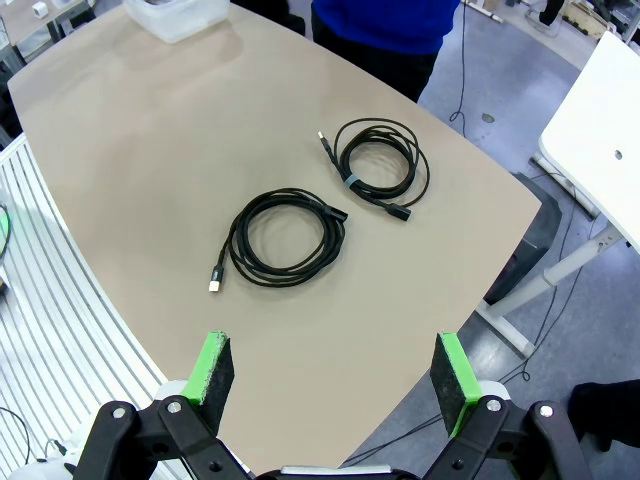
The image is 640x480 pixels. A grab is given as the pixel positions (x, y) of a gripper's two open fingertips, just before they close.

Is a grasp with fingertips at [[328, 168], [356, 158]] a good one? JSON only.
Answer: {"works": true}

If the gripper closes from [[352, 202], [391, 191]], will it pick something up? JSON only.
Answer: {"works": false, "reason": "finger_hits_object"}

